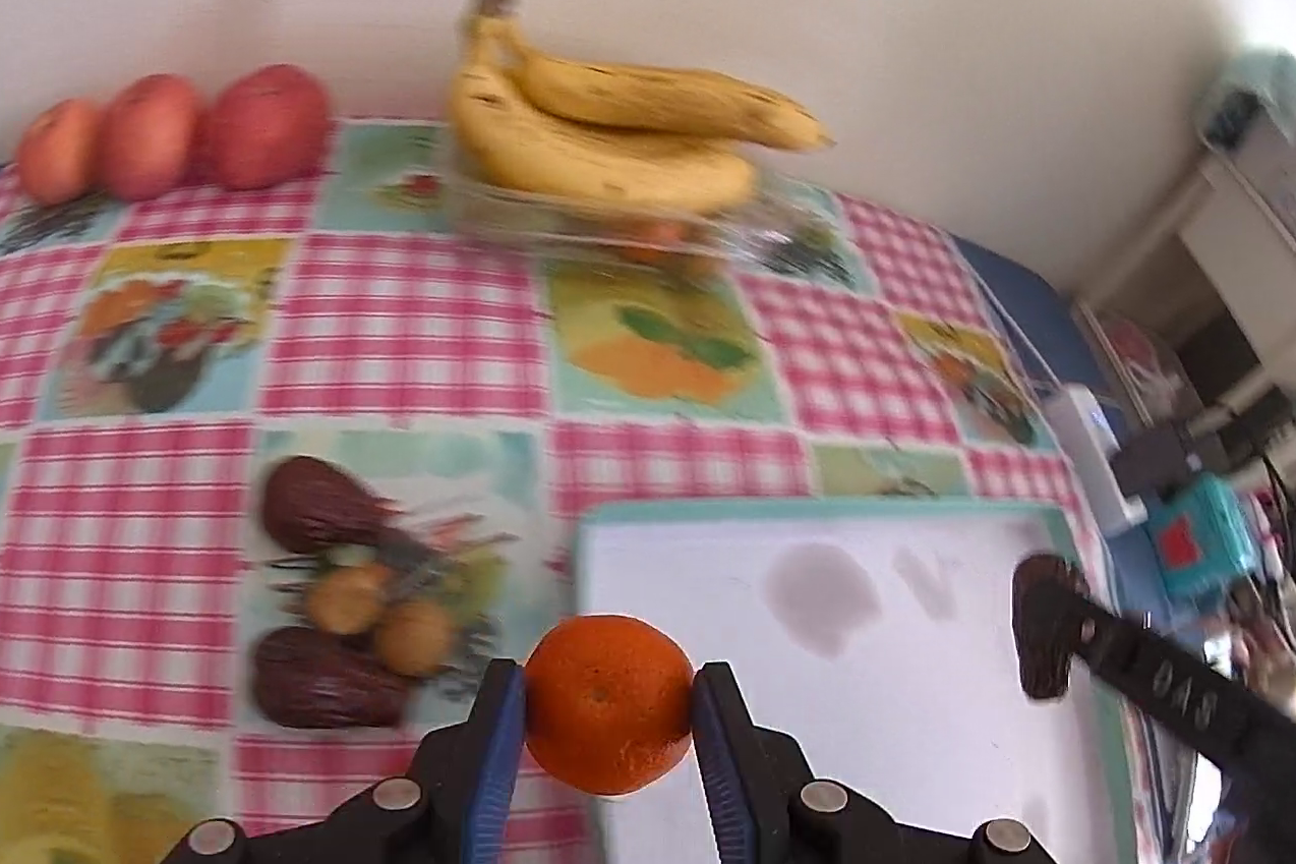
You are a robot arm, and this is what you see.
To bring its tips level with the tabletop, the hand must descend 9.2 cm.
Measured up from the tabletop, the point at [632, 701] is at 10.4 cm.
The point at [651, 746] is 10.3 cm above the tabletop.
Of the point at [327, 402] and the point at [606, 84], the point at [606, 84] is higher.
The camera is 22.1 cm above the tabletop.
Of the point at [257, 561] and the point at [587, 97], the point at [257, 561] is lower.
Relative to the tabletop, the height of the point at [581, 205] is 5.1 cm.
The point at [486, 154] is 5.9 cm above the tabletop.
